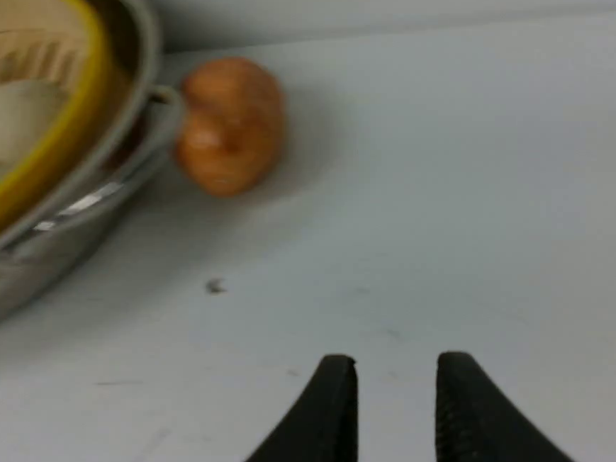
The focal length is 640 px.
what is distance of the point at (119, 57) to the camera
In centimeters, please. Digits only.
34.6
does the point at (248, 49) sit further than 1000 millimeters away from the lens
no
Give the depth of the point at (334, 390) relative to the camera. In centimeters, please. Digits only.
9.9
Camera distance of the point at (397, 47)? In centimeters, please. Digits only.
41.5
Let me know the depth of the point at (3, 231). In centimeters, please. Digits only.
29.2
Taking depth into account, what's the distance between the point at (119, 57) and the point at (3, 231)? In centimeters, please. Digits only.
11.0
